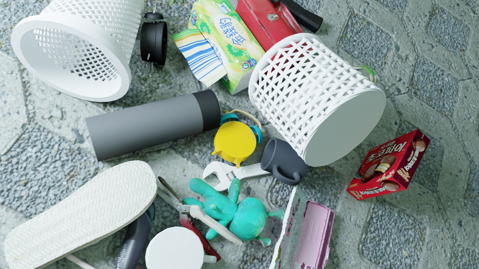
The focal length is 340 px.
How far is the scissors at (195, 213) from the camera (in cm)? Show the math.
Opposite edges: (157, 177), (240, 244)
Real size across the line of sight ≈ 19.5 cm
Size in pixels = √((240 − 157)² + (244 − 177)²) = 107 px
Distance from the camera = focal length × real size / size in pixels = 340 × 19.5 / 107 = 62.0 cm
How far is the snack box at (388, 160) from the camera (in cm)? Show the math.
Opposite edges: (346, 190), (429, 139)
Real size across the line of sight ≈ 21.0 cm
Size in pixels = √((429 − 346)² + (190 − 139)²) = 97 px
Distance from the camera = focal length × real size / size in pixels = 340 × 21.0 / 97 = 73.6 cm
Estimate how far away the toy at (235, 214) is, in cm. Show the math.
Opposite edges: (190, 188), (271, 240)
Real size across the line of sight ≈ 18.3 cm
Size in pixels = √((271 − 190)² + (240 − 188)²) = 96 px
Distance from the camera = focal length × real size / size in pixels = 340 × 18.3 / 96 = 64.8 cm
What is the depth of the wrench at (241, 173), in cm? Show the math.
Opposite edges: (202, 178), (269, 172)
Real size across the line of sight ≈ 14.5 cm
Size in pixels = √((269 − 202)² + (178 − 172)²) = 67 px
Distance from the camera = focal length × real size / size in pixels = 340 × 14.5 / 67 = 73.6 cm
